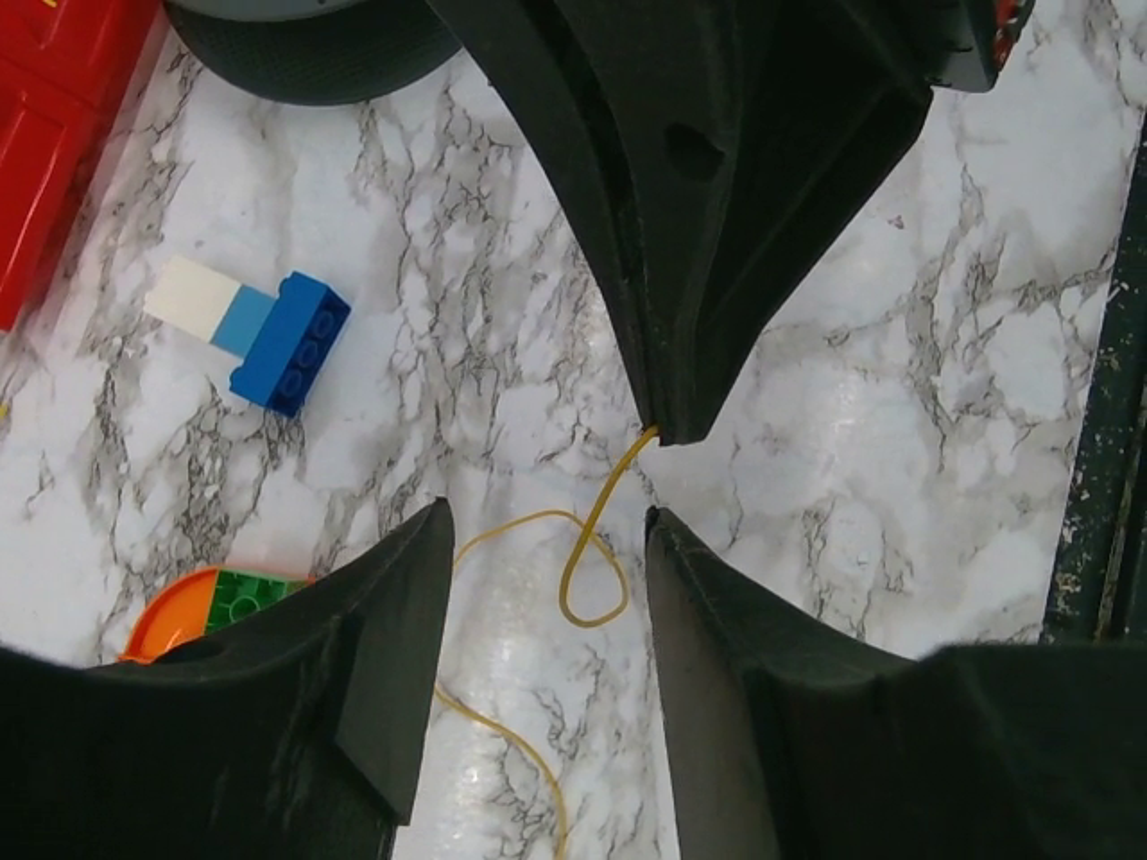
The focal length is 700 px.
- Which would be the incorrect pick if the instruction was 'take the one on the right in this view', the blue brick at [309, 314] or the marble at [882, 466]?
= the blue brick
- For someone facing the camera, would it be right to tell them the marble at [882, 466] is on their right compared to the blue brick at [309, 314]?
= no
